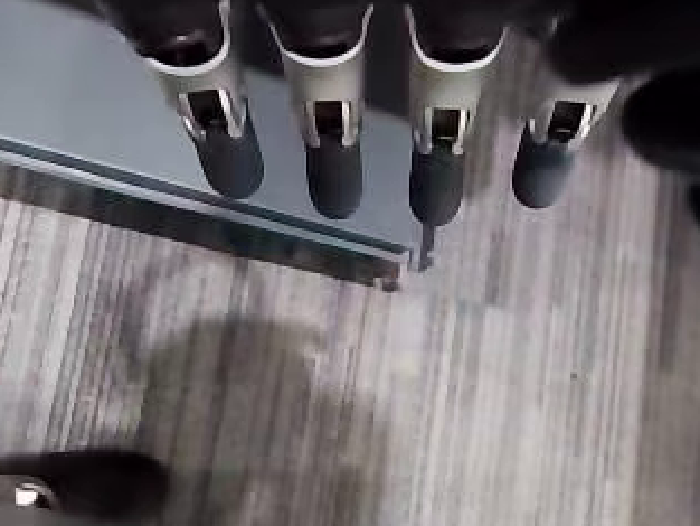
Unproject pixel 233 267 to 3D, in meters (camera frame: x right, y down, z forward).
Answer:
(-0.101, 0.006, 0.625)

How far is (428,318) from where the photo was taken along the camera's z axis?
2.195 ft

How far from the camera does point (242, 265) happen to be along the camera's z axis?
62.9 centimetres

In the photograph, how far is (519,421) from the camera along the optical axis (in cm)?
67.4

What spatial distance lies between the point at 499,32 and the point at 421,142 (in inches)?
1.64

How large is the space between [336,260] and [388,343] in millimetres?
92

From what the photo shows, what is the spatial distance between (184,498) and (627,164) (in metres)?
0.590

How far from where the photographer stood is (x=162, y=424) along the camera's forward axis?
0.578 meters

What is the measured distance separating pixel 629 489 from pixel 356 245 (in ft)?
1.426

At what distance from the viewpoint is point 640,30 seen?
69mm

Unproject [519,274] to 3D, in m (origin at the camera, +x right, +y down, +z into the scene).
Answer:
(0.180, 0.012, 0.710)

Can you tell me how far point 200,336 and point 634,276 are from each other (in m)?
0.476

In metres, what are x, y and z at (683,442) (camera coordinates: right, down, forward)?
(0.380, 0.201, 0.728)

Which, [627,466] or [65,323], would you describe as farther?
[627,466]

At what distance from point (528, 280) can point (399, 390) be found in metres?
0.188

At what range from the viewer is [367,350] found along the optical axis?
25.40 inches

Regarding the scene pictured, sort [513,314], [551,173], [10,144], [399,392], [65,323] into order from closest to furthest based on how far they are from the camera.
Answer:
[551,173] → [10,144] → [65,323] → [399,392] → [513,314]

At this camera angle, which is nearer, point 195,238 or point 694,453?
point 195,238

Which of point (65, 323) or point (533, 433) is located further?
point (533, 433)

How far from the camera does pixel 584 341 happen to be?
71.7 centimetres

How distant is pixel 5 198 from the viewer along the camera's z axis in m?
0.585

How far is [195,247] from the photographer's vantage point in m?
0.620

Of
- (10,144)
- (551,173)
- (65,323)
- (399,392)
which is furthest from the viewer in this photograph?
(399,392)
